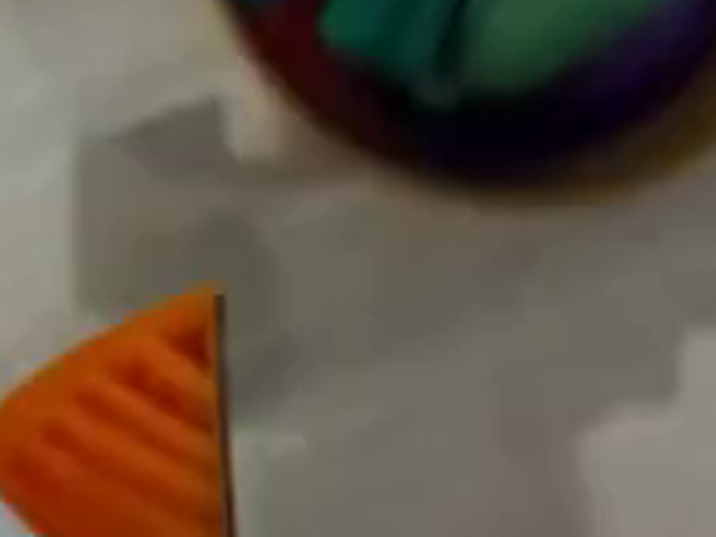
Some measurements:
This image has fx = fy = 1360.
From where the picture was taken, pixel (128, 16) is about 0.38 m away.
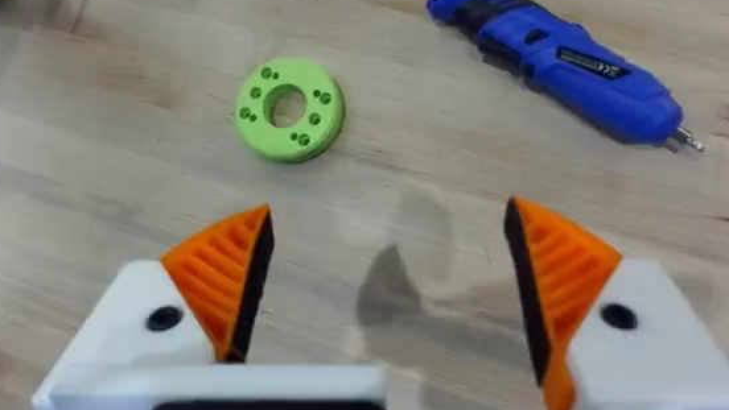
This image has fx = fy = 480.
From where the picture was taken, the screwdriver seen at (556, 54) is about 0.35 m away.
